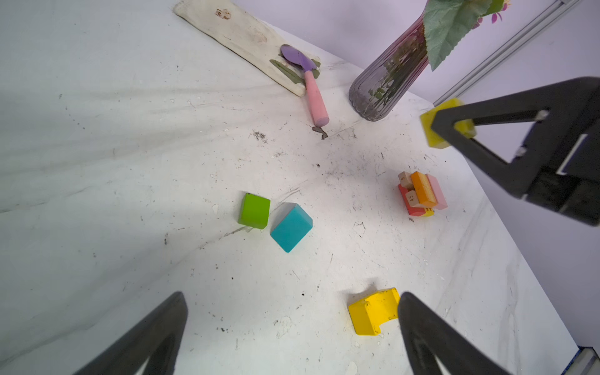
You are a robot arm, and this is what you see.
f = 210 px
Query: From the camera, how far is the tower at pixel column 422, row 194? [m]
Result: About 0.365 meters.
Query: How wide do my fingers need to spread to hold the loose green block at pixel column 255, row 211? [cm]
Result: About 3.1 centimeters.
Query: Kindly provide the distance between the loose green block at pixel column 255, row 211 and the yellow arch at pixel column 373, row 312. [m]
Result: About 0.166 meters.
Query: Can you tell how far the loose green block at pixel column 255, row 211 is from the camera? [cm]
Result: About 23.1 centimeters.
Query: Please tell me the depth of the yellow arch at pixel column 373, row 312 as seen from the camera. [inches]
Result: About 9.1 inches.
